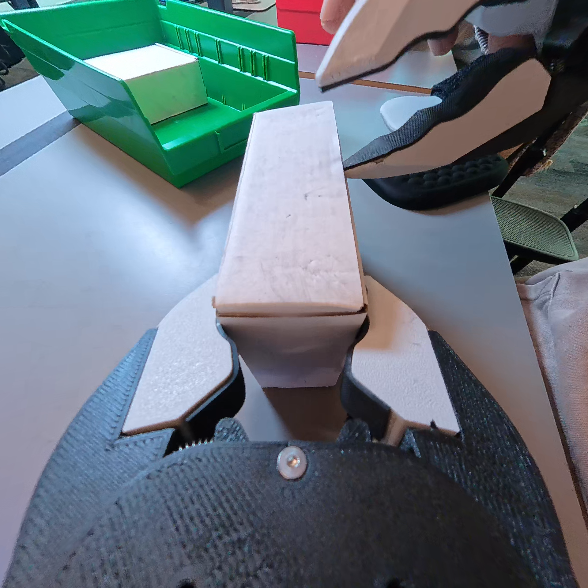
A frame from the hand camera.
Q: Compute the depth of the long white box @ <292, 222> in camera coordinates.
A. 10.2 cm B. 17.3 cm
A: A. 10.2 cm
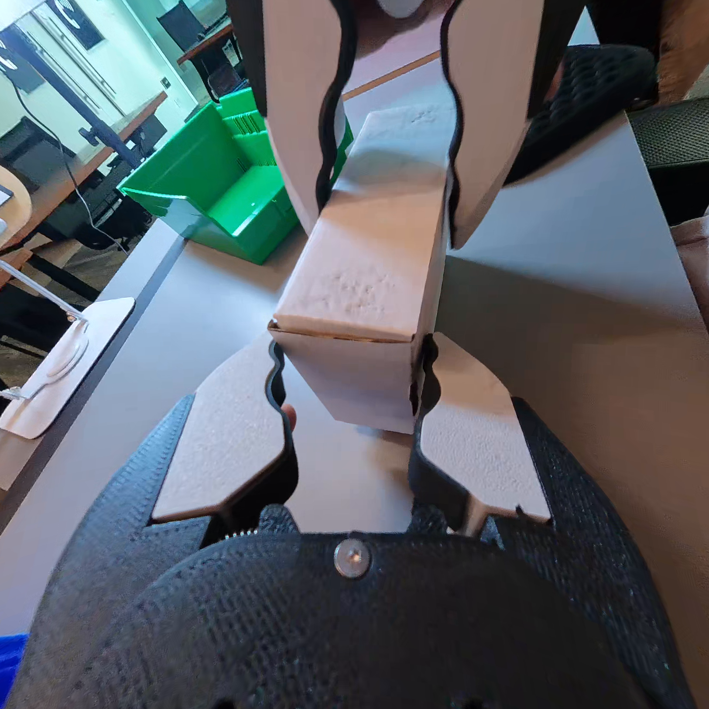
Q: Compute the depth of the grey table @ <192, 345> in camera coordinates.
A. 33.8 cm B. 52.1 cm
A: A. 33.8 cm
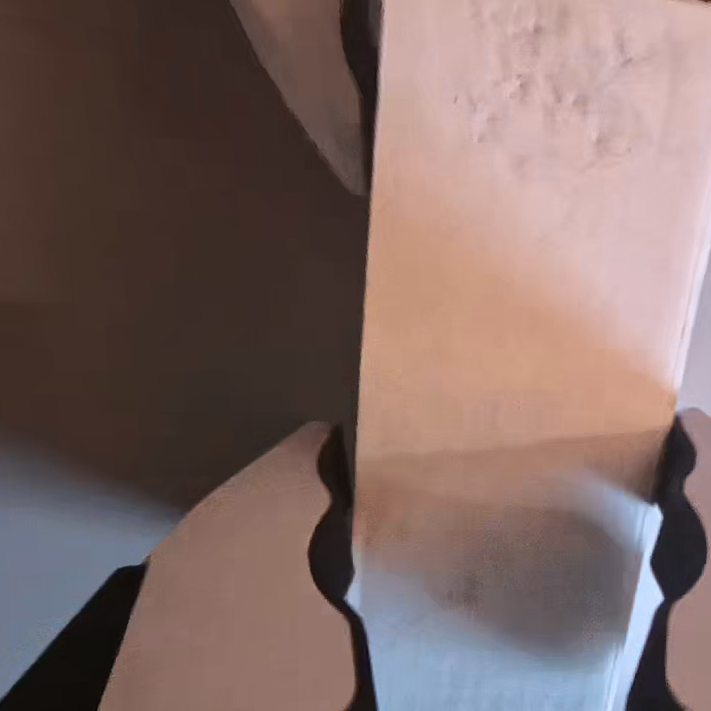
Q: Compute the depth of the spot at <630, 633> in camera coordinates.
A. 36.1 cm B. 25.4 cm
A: B. 25.4 cm
